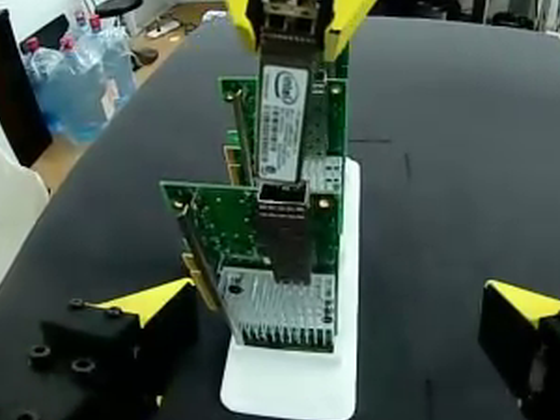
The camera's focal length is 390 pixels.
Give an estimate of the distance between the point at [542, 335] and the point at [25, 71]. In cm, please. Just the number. 200.4
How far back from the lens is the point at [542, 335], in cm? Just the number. 7.0
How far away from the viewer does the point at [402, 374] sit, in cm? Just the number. 22.5
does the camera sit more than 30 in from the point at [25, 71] yep
